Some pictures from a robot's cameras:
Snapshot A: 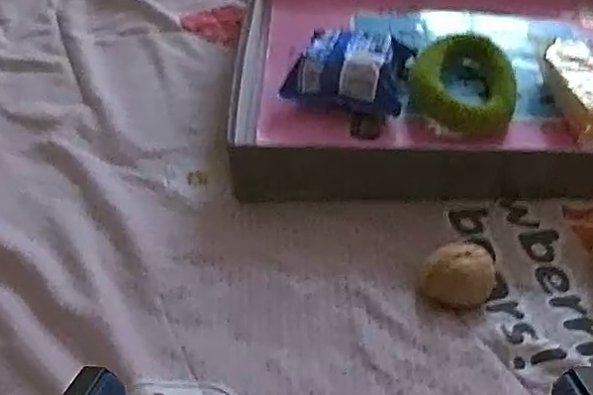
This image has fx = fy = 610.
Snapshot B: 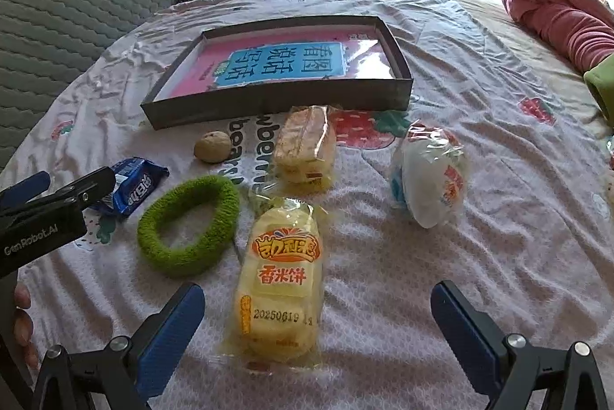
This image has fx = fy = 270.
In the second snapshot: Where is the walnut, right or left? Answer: left
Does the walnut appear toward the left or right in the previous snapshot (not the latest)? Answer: right
